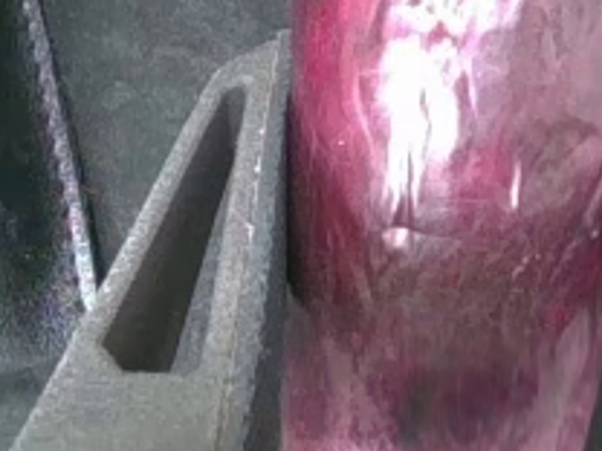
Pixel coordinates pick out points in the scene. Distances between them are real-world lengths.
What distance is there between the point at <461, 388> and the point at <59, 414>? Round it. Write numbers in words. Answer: five centimetres
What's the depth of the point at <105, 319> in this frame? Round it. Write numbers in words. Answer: nine centimetres
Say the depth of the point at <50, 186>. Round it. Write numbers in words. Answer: thirteen centimetres
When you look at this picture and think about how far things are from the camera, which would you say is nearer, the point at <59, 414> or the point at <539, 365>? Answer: the point at <59, 414>
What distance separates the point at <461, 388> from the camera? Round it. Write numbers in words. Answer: eleven centimetres
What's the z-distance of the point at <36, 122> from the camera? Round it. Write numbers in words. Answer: thirteen centimetres
